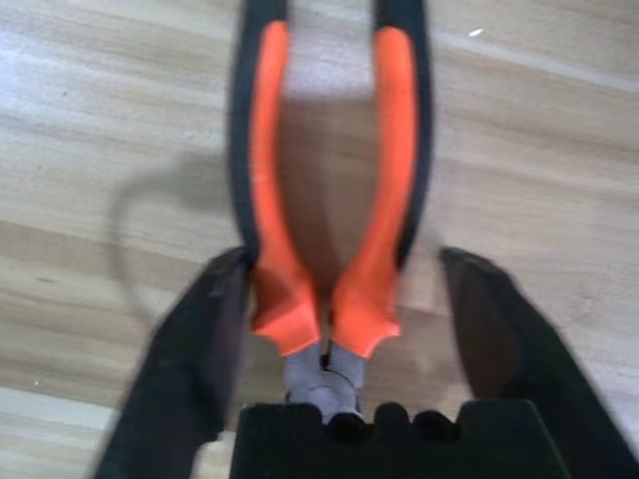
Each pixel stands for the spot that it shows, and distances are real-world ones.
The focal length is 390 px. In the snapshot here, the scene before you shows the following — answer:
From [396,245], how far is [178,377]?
0.062 metres

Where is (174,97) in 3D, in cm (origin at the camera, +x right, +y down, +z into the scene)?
(-4.0, -4.0, 11.3)

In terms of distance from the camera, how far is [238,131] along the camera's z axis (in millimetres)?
105

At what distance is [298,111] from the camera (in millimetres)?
113

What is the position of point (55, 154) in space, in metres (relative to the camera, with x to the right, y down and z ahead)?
(-0.077, -0.024, 0.116)

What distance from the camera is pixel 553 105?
113 millimetres

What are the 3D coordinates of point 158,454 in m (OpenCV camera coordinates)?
(-0.025, 0.034, 0.061)

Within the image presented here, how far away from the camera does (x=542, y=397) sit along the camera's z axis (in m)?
0.071

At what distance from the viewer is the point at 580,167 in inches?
4.55

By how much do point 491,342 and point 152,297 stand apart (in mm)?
96

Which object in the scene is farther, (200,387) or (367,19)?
(367,19)

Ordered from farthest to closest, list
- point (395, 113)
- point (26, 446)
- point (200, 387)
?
1. point (26, 446)
2. point (395, 113)
3. point (200, 387)

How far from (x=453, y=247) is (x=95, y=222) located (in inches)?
4.25

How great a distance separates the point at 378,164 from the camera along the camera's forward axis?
11.6 cm

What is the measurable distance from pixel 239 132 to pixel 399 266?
0.056 metres

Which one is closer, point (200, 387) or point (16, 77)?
point (200, 387)

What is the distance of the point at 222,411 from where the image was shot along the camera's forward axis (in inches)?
3.35

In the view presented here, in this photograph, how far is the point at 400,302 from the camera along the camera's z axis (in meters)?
0.122

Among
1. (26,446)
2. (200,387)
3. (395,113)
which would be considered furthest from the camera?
(26,446)

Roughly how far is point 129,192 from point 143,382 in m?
0.066

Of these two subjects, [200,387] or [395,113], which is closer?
[200,387]

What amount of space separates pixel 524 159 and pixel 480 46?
0.113 feet

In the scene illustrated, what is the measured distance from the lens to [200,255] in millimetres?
120
